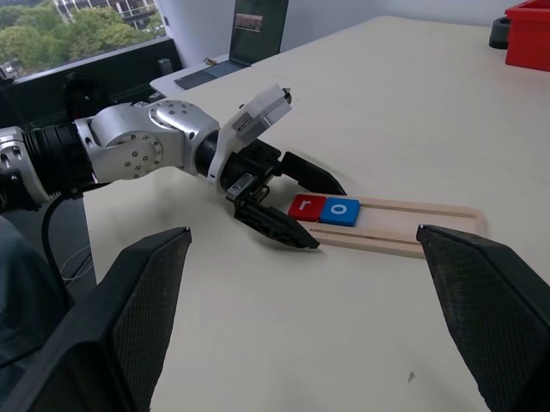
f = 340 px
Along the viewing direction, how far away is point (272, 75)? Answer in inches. 26.1
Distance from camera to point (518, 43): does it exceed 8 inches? Yes.
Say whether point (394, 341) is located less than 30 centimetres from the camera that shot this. Yes.
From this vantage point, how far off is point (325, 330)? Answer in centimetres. 22.3
